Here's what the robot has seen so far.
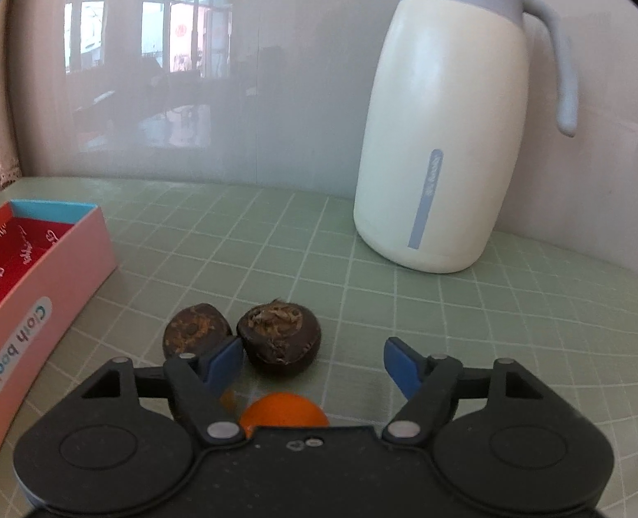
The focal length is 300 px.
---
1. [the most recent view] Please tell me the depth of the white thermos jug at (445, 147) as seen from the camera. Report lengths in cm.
18.1 centimetres
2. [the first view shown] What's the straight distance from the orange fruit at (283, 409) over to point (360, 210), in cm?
18.6 centimetres
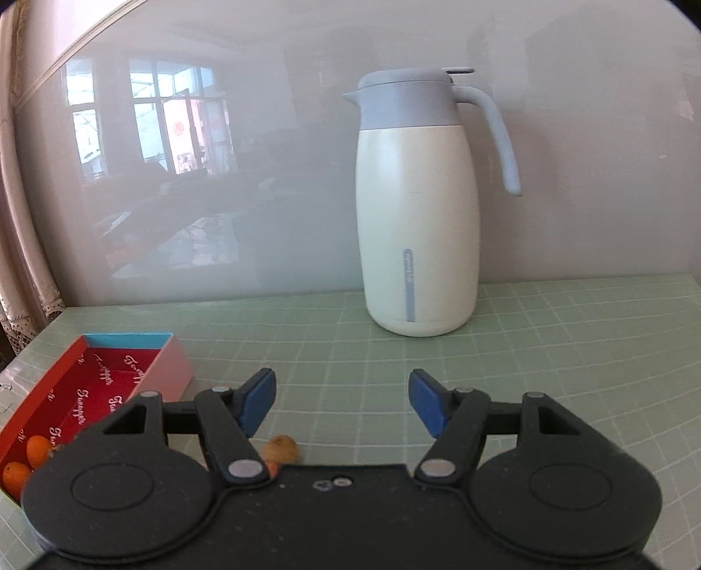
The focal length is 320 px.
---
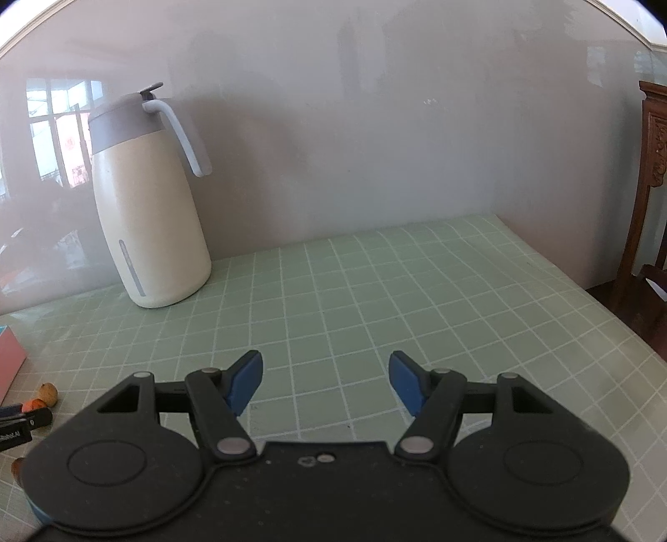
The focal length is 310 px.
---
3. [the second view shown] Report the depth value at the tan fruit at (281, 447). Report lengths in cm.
21.4 centimetres
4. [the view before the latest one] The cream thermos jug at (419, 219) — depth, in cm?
27.9 centimetres
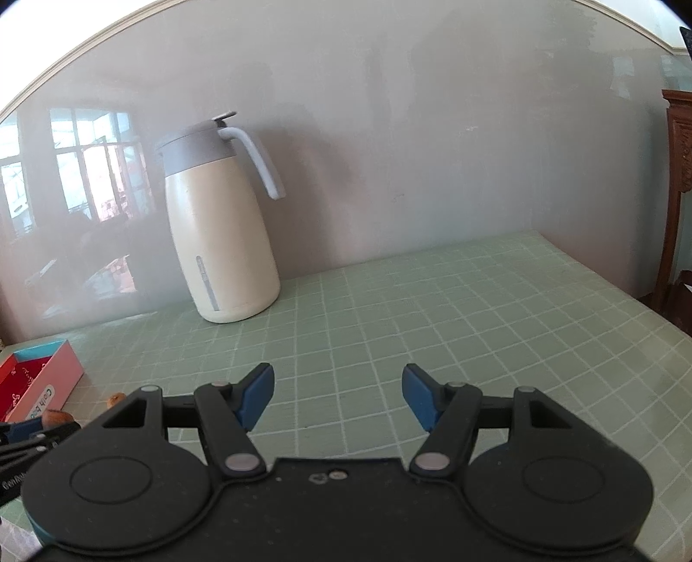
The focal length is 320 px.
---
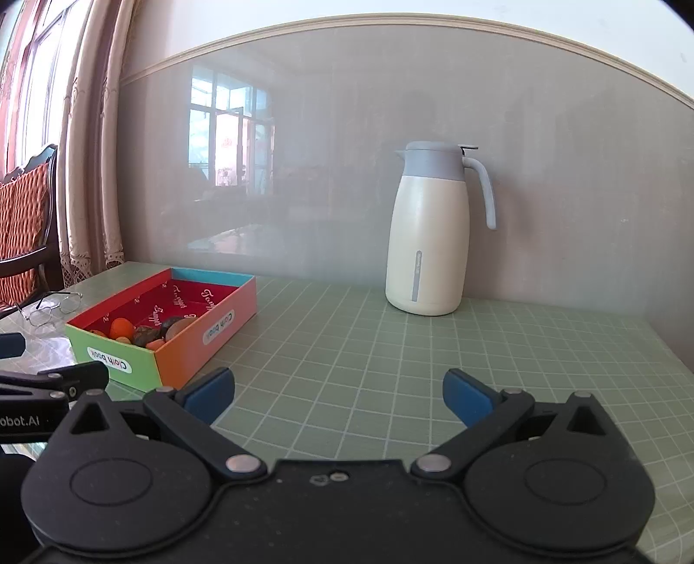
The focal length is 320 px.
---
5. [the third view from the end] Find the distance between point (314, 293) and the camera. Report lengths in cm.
34.8 centimetres
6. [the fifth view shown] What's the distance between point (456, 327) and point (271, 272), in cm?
40.8 centimetres
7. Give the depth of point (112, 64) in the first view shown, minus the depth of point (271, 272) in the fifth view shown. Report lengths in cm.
-38.6 centimetres
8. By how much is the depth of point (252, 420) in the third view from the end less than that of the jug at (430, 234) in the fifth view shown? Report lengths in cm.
23.8 centimetres
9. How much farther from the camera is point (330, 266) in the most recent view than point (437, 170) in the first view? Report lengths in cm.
46.0 centimetres
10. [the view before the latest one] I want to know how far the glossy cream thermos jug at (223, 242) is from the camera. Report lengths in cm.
37.6 centimetres
